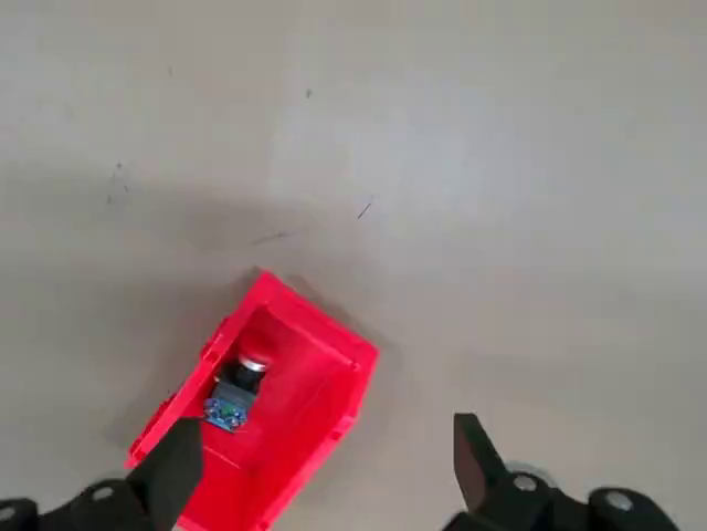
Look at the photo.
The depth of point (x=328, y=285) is 37.1 centimeters.
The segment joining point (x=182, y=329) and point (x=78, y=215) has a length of 12.4 centimeters.
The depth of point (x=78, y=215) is 34.5 centimeters.
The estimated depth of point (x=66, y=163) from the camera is 33.7 centimeters.
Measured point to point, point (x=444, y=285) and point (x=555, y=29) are 22.8 centimeters apart.
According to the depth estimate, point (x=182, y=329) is 36.8 centimeters from the camera.
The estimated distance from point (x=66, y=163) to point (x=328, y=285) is 23.1 centimeters.
